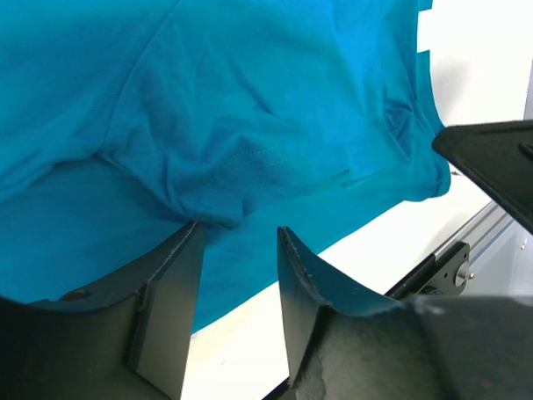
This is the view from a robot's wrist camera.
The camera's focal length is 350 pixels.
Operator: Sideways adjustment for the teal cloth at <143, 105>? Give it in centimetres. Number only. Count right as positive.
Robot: -3.6
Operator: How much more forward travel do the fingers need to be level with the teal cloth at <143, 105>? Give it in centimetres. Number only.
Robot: 2.7
